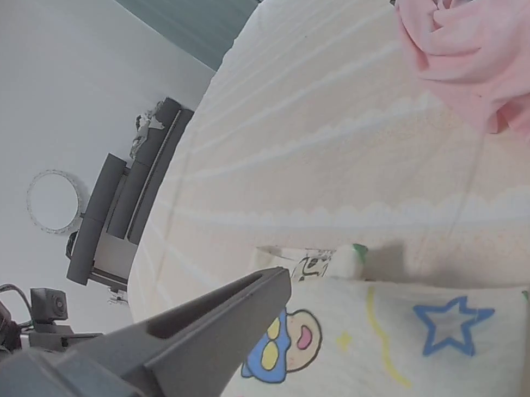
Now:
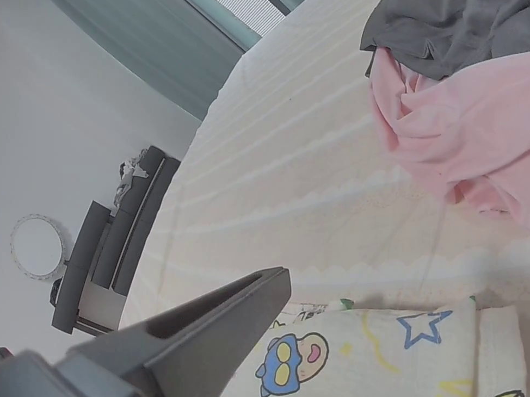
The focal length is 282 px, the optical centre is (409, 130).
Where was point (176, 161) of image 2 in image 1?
[191, 112]
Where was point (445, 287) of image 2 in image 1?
[482, 233]
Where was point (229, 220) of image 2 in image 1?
[237, 161]
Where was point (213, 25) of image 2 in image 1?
out of view
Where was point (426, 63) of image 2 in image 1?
out of view
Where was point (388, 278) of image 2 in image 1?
[410, 220]
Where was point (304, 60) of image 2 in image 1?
out of view
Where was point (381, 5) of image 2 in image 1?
out of view
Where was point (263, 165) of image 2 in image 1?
[274, 103]
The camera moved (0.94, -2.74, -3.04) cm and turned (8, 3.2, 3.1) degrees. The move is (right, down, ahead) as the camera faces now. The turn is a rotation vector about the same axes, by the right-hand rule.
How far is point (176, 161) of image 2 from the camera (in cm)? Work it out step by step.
In image 1: (191, 112)
Lens distortion: too large to triangulate
Estimated depth ~ 200.4 cm
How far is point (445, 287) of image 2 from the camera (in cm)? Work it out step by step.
In image 1: (482, 233)
Lens distortion: too large to triangulate
Estimated depth ~ 15.1 cm
